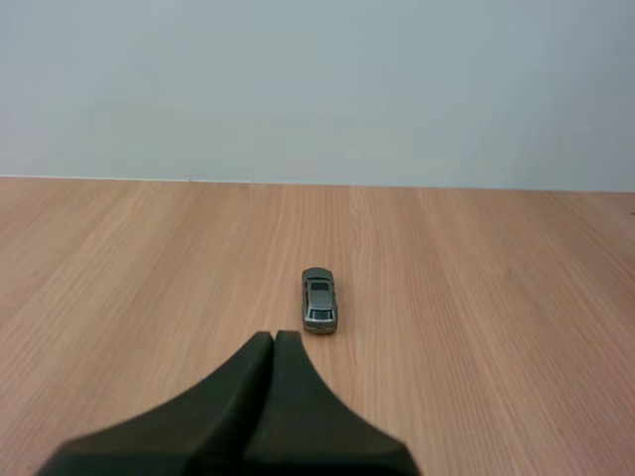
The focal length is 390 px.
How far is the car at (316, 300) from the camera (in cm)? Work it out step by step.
Real size ≈ 2.5 cm
Opposite edges: (303, 300), (335, 300)
Size in pixels = 335 - 303 = 32 px
Distance from the camera = focal length × real size / size in pixels = 390 × 2.5 / 32 = 30.5 cm
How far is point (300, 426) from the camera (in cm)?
6.0
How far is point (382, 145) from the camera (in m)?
0.454
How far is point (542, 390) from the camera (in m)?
0.250
